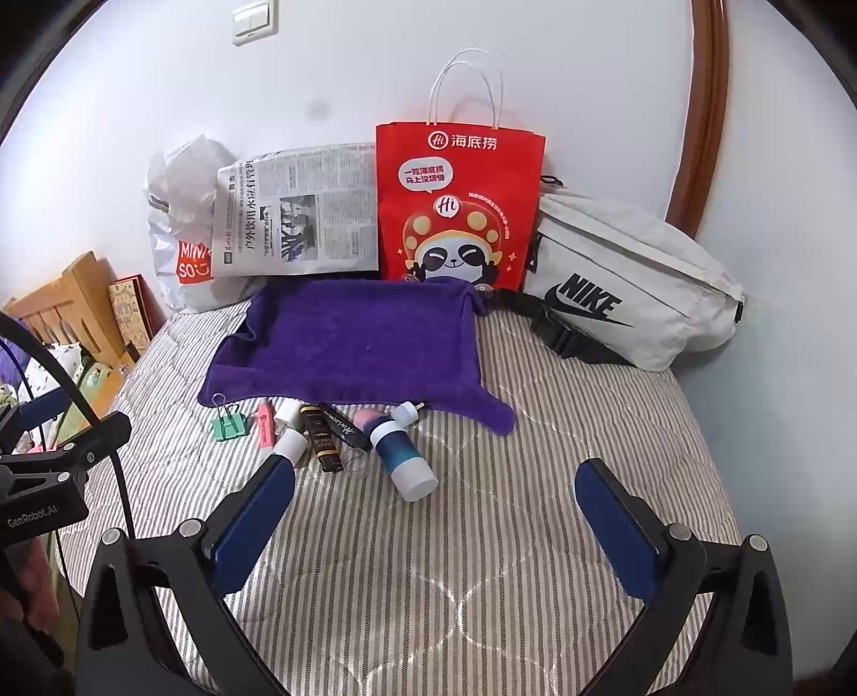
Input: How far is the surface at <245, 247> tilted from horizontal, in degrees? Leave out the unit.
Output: 48
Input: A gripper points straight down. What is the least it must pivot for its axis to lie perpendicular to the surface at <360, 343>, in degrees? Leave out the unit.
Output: 1
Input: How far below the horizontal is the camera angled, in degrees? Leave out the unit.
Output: 41
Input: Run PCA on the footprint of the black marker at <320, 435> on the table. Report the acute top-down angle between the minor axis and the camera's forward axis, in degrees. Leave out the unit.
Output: 61
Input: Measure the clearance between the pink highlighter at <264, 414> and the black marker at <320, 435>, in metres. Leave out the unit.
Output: 0.039
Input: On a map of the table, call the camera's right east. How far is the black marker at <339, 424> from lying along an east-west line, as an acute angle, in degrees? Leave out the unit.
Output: 42
